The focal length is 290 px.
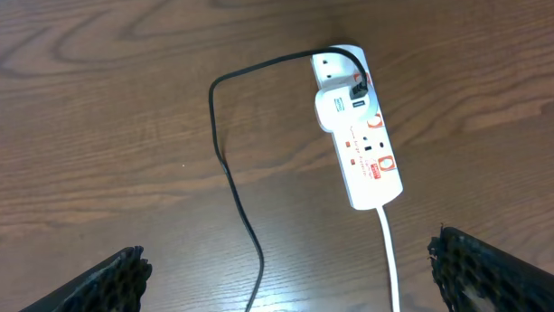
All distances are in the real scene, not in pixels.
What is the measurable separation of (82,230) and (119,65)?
0.232 m

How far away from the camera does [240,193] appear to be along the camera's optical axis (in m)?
0.387

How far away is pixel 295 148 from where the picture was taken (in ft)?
1.268

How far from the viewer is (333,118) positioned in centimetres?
33.3

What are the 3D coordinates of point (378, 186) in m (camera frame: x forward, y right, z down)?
(0.352, 0.122, 0.037)

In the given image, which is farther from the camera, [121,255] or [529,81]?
[529,81]

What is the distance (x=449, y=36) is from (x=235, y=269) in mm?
417

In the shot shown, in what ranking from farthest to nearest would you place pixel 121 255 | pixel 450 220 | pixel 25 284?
pixel 25 284 → pixel 450 220 → pixel 121 255

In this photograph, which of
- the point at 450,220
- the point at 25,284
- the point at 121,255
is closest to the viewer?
the point at 121,255

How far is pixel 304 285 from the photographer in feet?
1.232

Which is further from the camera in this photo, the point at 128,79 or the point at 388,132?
the point at 128,79

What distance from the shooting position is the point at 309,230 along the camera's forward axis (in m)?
0.379

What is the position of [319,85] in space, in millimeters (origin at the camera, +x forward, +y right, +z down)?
(367, 53, -88)

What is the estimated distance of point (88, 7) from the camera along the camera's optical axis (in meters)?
0.416

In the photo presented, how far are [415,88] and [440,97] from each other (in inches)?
1.36

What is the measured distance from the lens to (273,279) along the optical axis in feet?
1.240

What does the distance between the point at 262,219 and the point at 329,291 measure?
0.125 meters

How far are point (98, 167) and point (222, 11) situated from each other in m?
0.275

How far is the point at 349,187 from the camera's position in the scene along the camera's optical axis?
35.7 cm

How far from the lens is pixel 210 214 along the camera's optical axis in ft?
1.272

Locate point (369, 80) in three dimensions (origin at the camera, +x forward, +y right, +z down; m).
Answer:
(0.370, 0.117, -0.095)

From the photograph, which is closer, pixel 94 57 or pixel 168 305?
pixel 168 305

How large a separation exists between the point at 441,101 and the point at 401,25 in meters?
0.114
